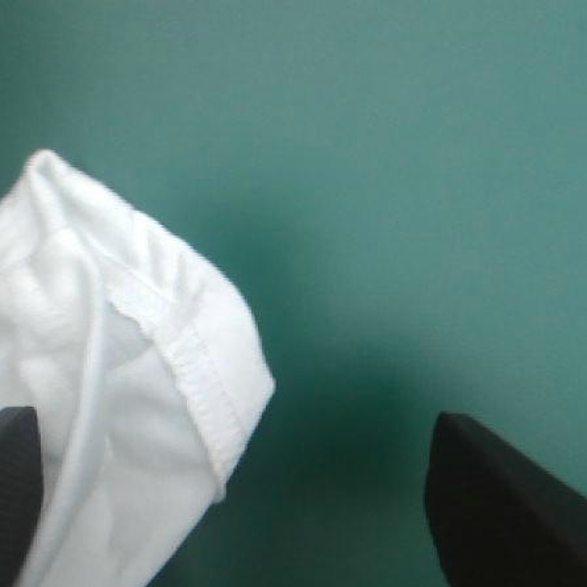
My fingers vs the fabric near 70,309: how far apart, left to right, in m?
left 0.034 meters
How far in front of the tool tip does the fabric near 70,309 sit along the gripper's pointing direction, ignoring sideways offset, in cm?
roughly 2.1 centimeters
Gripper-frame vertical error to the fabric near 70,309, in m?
up 0.021 meters
